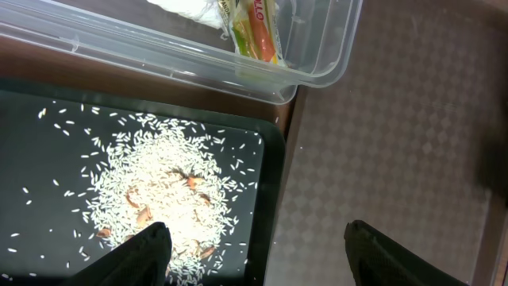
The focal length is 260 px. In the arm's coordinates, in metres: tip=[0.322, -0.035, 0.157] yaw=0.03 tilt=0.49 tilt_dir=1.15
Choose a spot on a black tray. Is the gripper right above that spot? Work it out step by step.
Black tray: at (34, 142)
Spot straight below the gripper: (218, 174)
Gap right in the picture ≈ -0.158 m
Gap up in the picture ≈ 0.031 m
Picture right, in the arm's axes = (cos(yaw), sin(yaw)) = (cos(0.03), sin(0.03)) = (1.000, 0.030)
Picture up, in the arm's axes = (-sin(yaw), cos(yaw)) = (-0.030, 1.000)
Move = gap right × picture right + gap up × picture up = -0.158 × (1.000, 0.030) + 0.031 × (-0.030, 1.000) = (-0.159, 0.026) m
Goal = tip + move = (0.322, -0.035) + (-0.159, 0.026) = (0.163, -0.009) m
Length of the move = √((-0.159)² + 0.026²) = 0.161 m
Lined up (within 0.02 m)? 0.161 ≥ 0.02, so no
